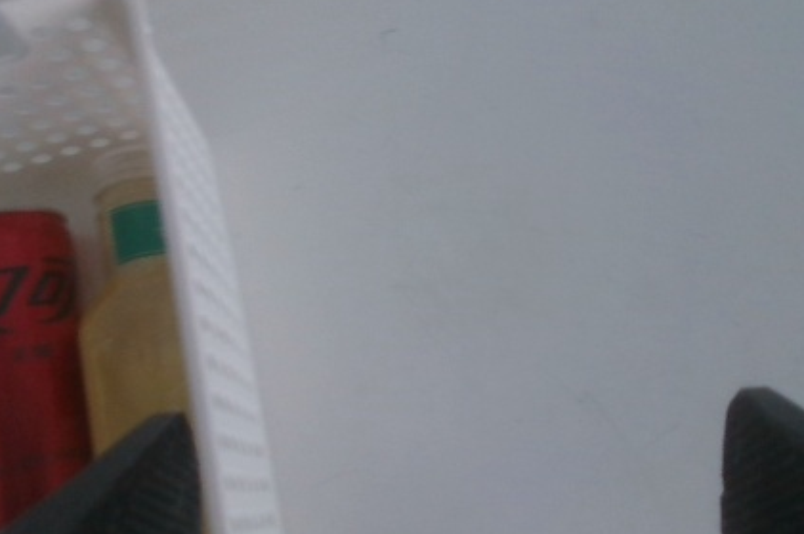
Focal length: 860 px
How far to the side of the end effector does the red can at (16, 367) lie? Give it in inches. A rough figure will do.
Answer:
7 in to the left
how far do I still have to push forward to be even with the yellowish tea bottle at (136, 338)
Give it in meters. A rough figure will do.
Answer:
0.23 m
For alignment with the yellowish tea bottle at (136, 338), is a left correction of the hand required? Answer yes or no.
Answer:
yes
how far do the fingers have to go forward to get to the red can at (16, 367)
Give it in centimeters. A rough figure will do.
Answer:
22 cm
